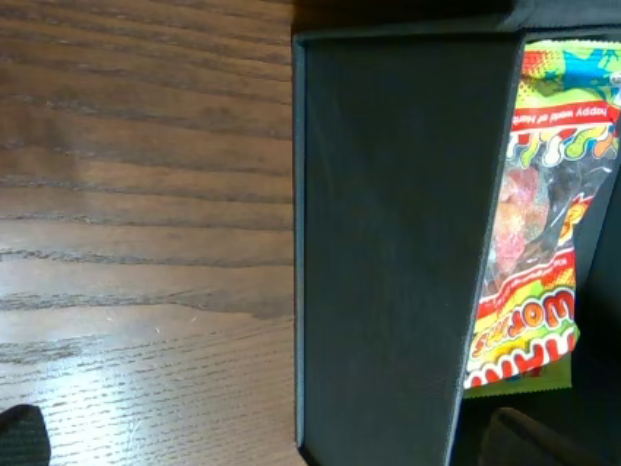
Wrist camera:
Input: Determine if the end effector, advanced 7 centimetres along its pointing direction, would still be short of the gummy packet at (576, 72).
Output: yes
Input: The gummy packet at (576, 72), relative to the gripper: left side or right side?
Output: right
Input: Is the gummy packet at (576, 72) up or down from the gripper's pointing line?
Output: up
